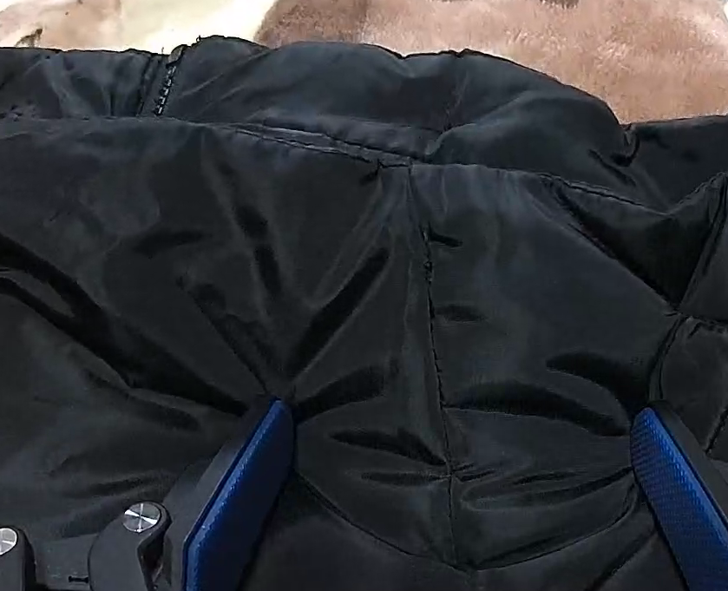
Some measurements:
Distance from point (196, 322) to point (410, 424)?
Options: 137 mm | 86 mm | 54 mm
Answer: 54 mm
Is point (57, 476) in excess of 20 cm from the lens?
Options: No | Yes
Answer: No
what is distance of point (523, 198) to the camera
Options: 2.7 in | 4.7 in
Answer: 4.7 in
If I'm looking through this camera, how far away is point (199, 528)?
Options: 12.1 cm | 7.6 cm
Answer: 7.6 cm
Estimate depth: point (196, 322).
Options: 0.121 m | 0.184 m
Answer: 0.121 m
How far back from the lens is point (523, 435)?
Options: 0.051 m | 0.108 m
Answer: 0.108 m
